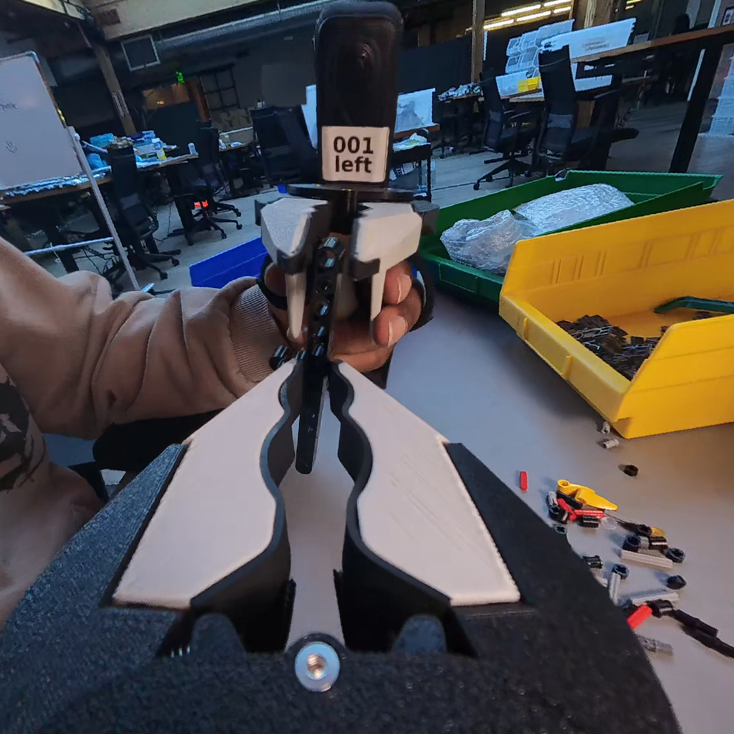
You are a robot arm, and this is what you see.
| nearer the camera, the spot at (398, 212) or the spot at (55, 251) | the spot at (398, 212) |
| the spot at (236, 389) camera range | 12.9 inches |
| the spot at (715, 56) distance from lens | 108.7 inches |
